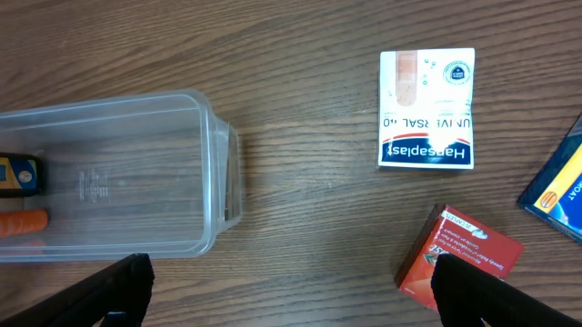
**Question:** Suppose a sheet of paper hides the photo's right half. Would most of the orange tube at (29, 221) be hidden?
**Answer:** no

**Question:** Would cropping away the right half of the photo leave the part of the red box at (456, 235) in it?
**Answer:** no

